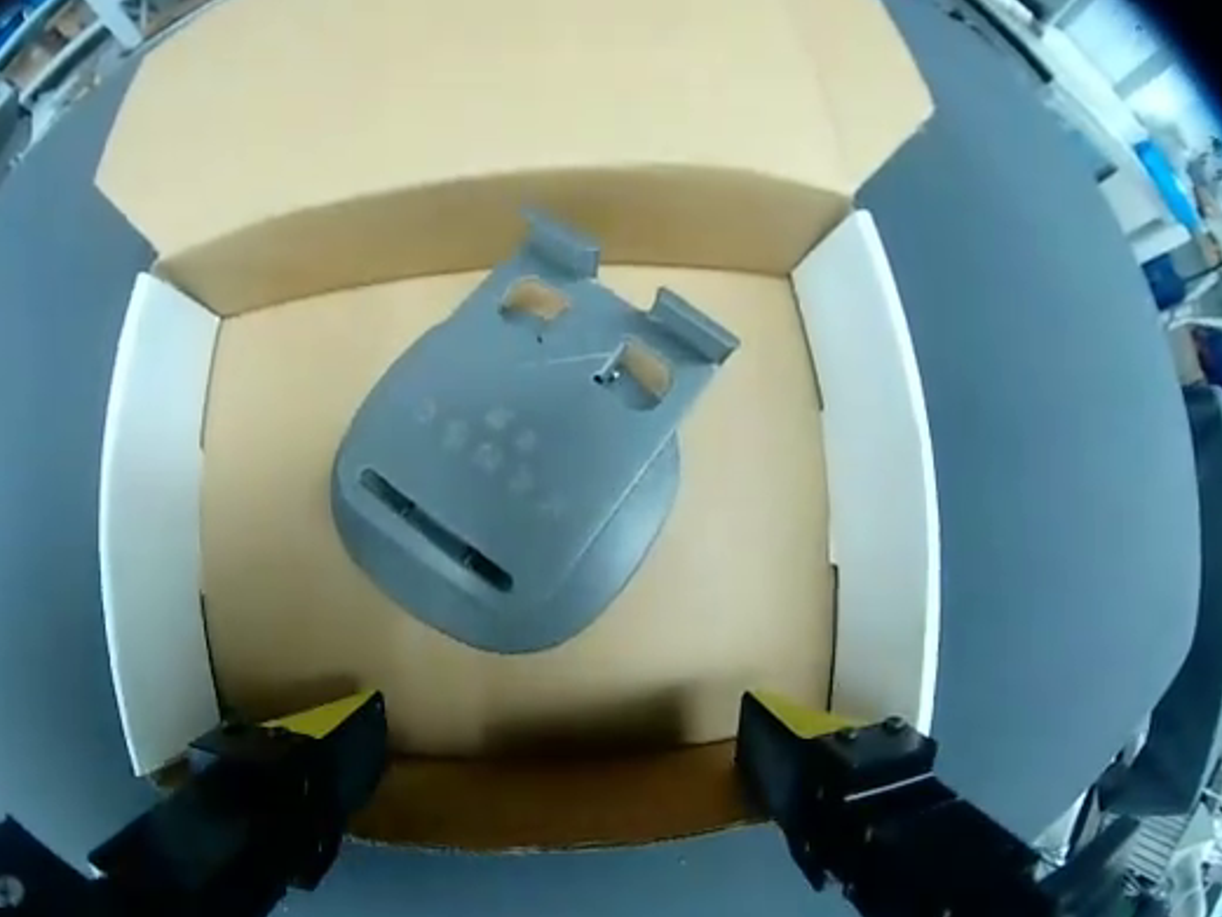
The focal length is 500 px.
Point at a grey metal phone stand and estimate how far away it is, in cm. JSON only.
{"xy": [505, 479], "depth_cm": 11.2}
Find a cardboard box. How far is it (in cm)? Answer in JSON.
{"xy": [160, 540], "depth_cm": 10.8}
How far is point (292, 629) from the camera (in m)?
0.13
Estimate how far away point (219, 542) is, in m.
0.13
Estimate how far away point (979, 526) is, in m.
0.13
